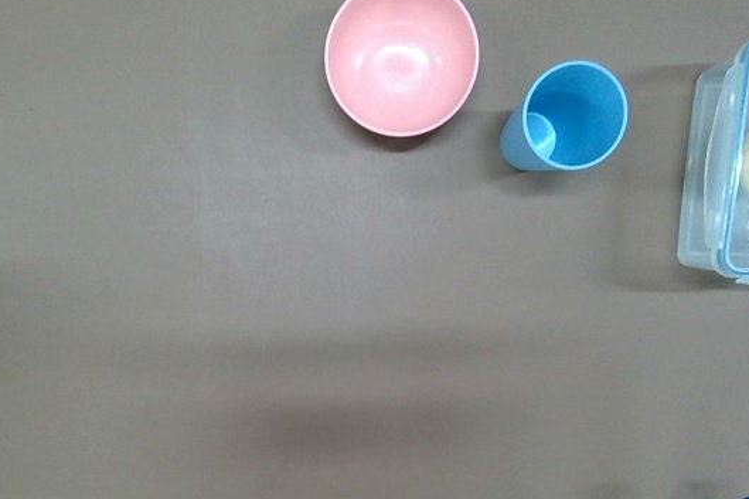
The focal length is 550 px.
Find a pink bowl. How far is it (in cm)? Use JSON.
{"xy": [399, 55], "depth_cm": 51.3}
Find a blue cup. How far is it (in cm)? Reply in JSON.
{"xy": [569, 121], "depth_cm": 50.1}
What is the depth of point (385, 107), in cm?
51.9
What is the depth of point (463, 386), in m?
0.57
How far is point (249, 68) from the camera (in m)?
0.53
